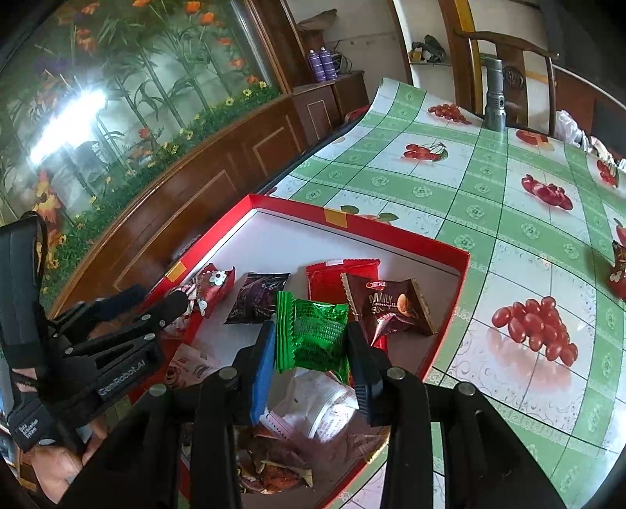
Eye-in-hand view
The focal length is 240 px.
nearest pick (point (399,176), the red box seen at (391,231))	The red box seen at (391,231)
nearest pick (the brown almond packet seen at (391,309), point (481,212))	The brown almond packet seen at (391,309)
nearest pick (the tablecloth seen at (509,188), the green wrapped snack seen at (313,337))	The green wrapped snack
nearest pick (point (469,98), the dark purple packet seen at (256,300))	The dark purple packet seen at (256,300)
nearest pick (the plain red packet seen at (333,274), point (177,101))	The plain red packet seen at (333,274)
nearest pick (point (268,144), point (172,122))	Point (172,122)
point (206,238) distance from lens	10.6 inches
